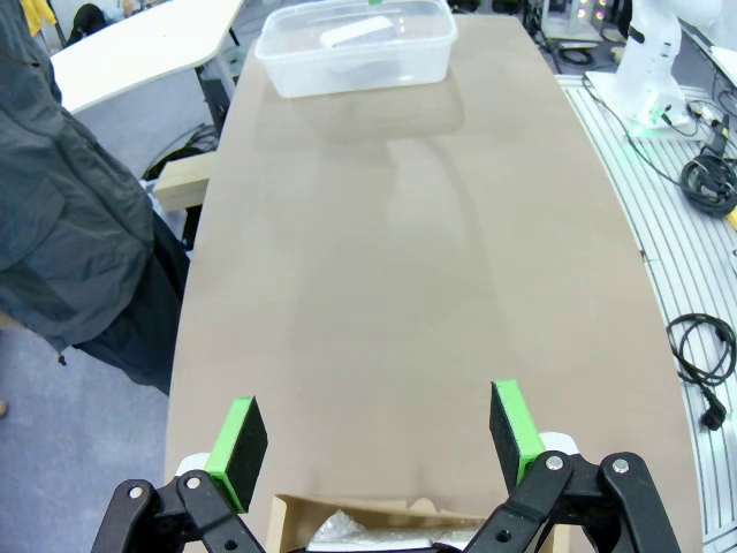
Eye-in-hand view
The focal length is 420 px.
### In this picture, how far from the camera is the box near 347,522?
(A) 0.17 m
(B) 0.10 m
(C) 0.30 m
(C)

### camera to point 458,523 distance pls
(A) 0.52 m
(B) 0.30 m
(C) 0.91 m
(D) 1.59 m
(B)

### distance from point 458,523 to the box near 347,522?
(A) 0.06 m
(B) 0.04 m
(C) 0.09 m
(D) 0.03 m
(C)

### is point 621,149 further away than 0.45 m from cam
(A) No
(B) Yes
(B)

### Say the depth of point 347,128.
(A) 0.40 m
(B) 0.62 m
(B)

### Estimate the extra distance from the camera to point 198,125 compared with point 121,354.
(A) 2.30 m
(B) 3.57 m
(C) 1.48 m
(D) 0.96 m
(C)

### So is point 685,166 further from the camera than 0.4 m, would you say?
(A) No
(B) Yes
(B)

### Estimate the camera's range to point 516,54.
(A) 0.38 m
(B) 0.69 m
(B)

